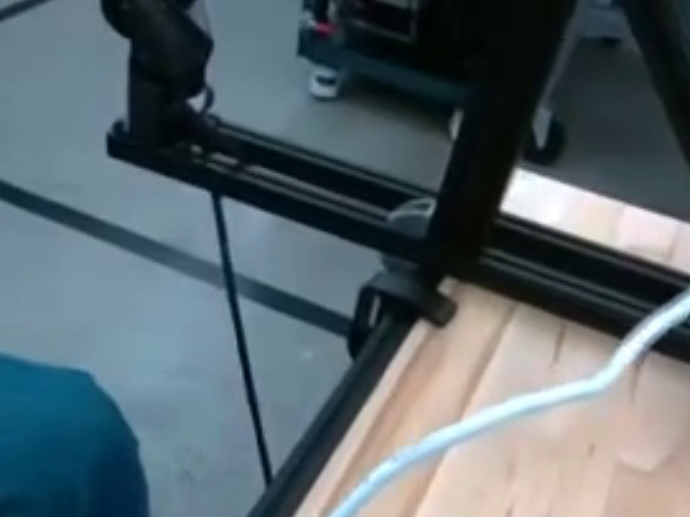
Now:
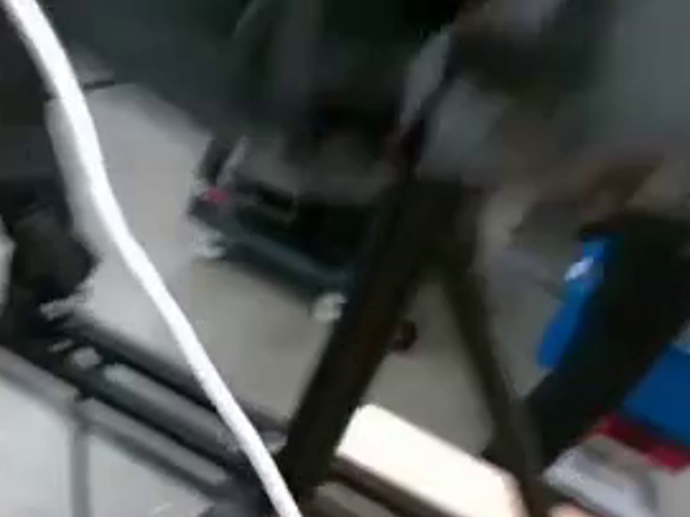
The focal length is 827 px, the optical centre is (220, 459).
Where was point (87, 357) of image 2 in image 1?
[221, 161]
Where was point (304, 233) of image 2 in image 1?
[427, 48]
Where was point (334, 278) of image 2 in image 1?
[464, 92]
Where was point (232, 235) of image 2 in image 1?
[349, 67]
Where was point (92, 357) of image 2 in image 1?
[226, 160]
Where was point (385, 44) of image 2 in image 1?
moved
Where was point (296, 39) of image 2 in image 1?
out of view
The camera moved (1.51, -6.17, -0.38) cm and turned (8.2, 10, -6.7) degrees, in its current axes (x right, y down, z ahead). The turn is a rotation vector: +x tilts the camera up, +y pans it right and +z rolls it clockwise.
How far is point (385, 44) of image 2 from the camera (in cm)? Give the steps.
Match in image 1: it moved, so can't triangulate
Depth ≈ 12.3 cm
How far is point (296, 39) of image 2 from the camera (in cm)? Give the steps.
Match in image 1: out of view, so can't triangulate
Depth ≈ 12.0 cm
